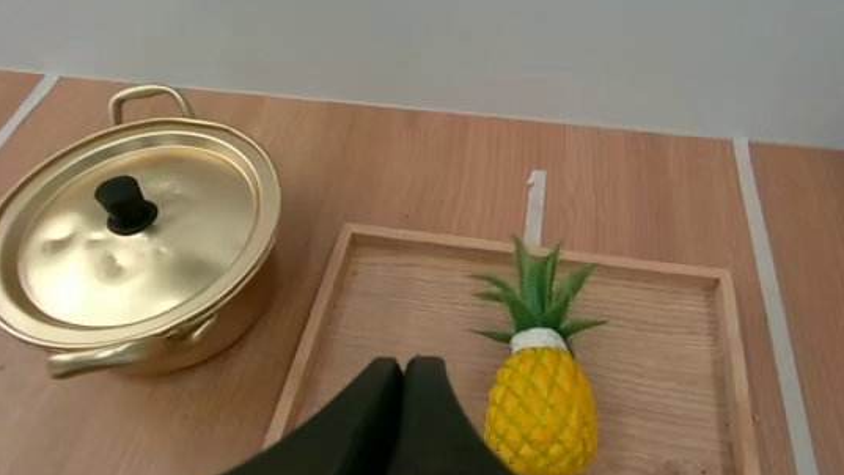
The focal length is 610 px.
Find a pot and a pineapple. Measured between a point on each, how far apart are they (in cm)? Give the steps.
Pot: at (123, 255), depth ≈ 36.1 cm
Pineapple: at (539, 416), depth ≈ 31.2 cm
Gap across the image ≈ 25.6 cm
Depth gap = 36.1 - 31.2 = 4.9 cm
Straight-line distance = √(gap across the image² + depth gap²) = √(25.6² + 4.9²) = 26.1 cm
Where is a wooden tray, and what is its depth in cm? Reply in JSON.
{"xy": [676, 471], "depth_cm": 35.0}
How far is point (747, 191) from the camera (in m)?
0.531
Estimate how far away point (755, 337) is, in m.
0.426
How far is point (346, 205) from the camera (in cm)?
51.1
